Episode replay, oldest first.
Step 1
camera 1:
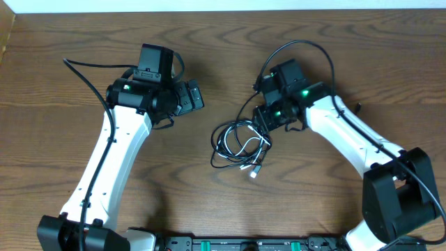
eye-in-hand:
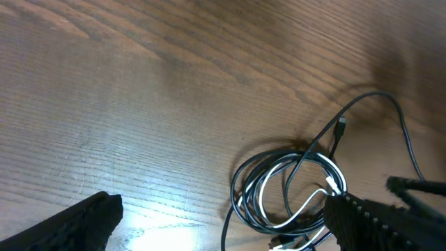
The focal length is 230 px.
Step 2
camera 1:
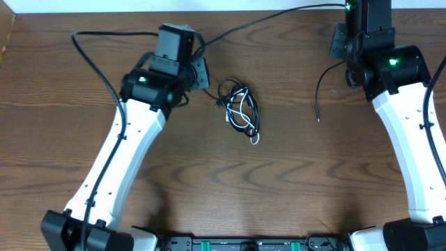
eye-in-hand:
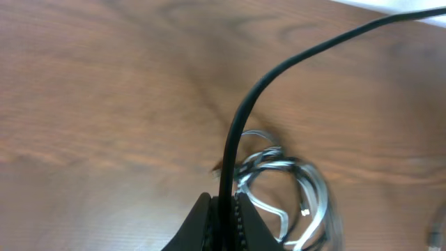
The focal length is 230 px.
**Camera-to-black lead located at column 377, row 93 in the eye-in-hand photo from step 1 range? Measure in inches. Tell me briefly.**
12.6 inches from the camera.

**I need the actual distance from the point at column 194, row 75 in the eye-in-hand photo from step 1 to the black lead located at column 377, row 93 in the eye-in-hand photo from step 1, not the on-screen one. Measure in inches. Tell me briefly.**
Estimated: 10.2 inches.

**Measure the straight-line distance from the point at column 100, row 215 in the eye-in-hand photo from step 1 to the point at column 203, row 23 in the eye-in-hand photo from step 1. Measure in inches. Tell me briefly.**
Around 9.0 inches, point to point.

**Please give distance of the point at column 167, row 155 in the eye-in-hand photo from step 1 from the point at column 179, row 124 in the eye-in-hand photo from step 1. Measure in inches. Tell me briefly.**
1.5 inches or so.

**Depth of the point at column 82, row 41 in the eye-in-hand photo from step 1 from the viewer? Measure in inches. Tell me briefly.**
8.9 inches from the camera.

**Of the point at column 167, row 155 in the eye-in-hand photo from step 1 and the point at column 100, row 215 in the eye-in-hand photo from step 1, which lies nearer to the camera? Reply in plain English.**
Looks like the point at column 100, row 215 in the eye-in-hand photo from step 1.

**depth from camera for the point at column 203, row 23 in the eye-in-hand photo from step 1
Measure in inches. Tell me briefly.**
Estimated at 9.9 inches.

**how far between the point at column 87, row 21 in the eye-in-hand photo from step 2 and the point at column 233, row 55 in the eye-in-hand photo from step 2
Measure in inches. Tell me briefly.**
8.9 inches

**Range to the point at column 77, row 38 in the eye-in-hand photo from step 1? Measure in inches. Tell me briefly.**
Its depth is about 8.8 inches.

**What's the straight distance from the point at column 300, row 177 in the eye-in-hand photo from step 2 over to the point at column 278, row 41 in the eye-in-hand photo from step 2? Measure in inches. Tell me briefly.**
Straight line: 9.2 inches.

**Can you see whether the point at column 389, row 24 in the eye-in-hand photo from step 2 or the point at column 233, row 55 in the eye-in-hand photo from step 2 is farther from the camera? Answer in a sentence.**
The point at column 389, row 24 in the eye-in-hand photo from step 2, it's more distant.

